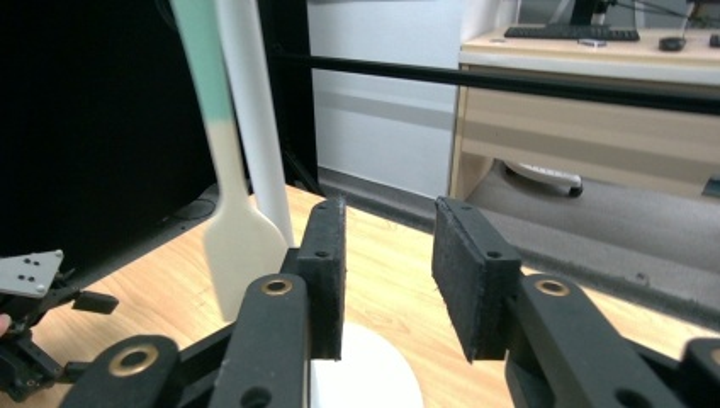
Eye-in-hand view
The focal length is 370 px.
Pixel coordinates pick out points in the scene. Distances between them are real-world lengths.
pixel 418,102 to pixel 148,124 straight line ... 1.15m
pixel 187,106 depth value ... 1.70m
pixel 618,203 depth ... 1.78m
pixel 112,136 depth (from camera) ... 1.46m
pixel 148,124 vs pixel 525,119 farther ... pixel 148,124
